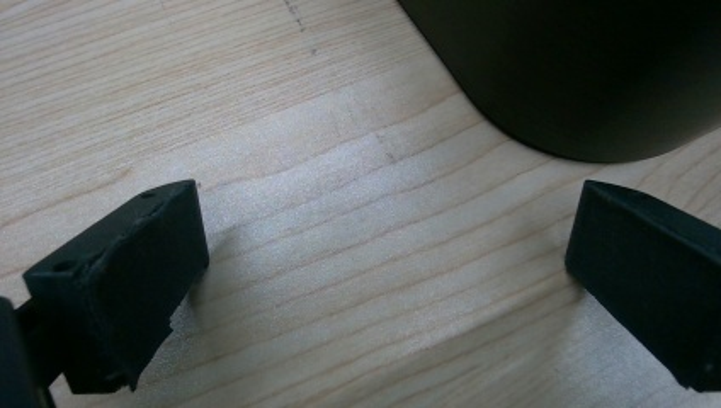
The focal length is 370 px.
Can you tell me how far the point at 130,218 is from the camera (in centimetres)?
6.4

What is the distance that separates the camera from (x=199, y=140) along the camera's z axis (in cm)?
10.6

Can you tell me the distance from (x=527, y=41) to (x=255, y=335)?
3.65 inches

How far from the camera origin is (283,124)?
0.11m

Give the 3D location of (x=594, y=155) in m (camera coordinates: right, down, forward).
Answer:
(0.065, -0.013, 0.100)

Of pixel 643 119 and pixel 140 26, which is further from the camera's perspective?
pixel 140 26

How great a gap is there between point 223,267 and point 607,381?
95 millimetres

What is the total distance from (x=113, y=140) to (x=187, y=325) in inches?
2.34

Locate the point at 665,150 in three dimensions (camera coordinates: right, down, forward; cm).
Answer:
(8.5, -1.5, 10.1)

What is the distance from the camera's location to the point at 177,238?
0.07 meters

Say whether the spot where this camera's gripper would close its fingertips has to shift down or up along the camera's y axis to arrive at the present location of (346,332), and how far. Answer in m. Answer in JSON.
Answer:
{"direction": "down", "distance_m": 0.024}

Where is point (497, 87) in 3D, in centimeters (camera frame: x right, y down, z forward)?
(3.7, -3.1, 9.9)

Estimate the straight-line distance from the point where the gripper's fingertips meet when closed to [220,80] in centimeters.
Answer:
7.0

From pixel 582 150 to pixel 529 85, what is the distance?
25 millimetres

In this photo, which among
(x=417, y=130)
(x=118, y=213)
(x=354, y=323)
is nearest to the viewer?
(x=118, y=213)

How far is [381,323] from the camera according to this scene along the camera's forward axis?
0.289 ft

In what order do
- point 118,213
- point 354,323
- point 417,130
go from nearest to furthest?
1. point 118,213
2. point 354,323
3. point 417,130

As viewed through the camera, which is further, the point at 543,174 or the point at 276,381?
the point at 543,174

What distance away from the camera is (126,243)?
0.193 ft

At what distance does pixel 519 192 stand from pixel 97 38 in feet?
0.47

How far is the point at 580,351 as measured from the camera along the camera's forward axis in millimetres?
86

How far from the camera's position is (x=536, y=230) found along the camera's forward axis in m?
0.10

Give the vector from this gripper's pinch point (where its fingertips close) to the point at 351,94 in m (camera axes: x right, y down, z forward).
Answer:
(-0.013, -0.040, 0.001)

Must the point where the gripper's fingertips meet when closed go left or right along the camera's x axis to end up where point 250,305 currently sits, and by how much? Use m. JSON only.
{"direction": "left", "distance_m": 0.037}

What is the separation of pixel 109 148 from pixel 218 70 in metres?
0.04

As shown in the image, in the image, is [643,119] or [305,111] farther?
[305,111]

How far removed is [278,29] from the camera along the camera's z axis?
12.4 centimetres
